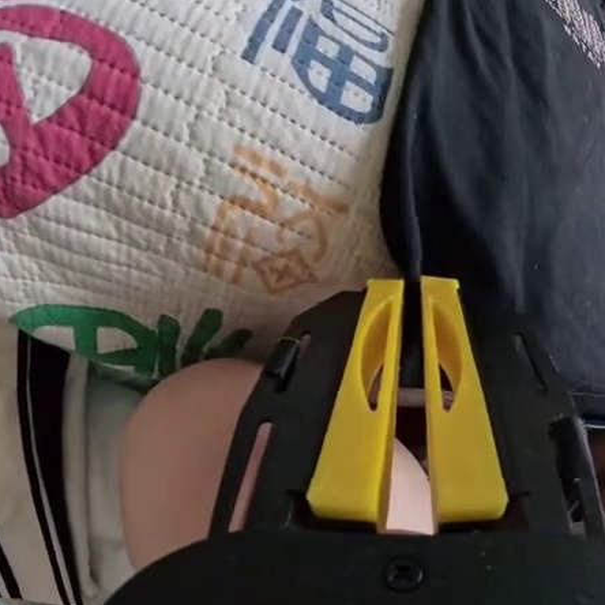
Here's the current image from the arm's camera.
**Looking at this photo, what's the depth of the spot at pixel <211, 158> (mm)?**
182 millimetres

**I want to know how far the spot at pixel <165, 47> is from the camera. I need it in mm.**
158 millimetres

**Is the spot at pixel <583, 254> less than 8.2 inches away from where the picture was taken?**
No

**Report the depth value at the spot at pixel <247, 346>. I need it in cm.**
28.9 centimetres

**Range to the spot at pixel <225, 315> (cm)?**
25.9 centimetres

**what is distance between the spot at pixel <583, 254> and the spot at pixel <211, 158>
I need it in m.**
0.295 metres

